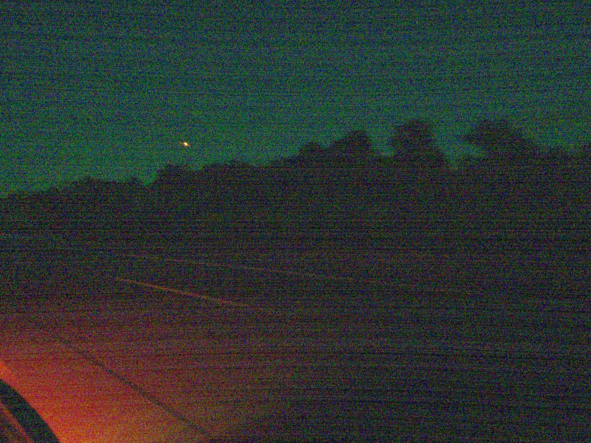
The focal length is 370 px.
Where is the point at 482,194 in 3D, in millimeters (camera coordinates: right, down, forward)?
(25120, -3540, 48548)

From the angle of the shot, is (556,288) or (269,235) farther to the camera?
(269,235)

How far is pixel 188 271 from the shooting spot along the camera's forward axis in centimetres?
1221

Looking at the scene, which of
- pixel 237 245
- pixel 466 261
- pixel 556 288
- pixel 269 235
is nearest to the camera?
pixel 556 288

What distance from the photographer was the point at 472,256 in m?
8.66

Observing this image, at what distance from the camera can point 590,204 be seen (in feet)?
80.4

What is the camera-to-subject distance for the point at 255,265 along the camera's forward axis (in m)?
13.1

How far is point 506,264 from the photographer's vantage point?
26.6 feet

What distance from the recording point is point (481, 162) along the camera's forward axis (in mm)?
77649

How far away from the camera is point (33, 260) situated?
59.6ft

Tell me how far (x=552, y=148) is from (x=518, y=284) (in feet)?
287

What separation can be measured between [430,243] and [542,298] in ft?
10.9

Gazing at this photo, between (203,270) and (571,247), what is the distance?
1017 cm

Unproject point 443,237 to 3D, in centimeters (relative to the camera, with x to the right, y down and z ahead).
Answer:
(384, 40, 940)

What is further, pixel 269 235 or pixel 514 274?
pixel 269 235

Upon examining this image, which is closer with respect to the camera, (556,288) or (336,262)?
(556,288)

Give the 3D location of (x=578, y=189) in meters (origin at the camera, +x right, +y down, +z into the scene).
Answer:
(49.48, -5.42, 62.36)

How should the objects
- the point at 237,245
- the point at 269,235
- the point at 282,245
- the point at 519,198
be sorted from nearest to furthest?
1. the point at 282,245
2. the point at 237,245
3. the point at 269,235
4. the point at 519,198

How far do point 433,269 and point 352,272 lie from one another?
2.41 m

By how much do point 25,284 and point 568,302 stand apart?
497 inches

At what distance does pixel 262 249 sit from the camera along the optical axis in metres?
13.9

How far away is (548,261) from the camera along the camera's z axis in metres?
7.54

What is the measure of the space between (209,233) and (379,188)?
60.5 meters
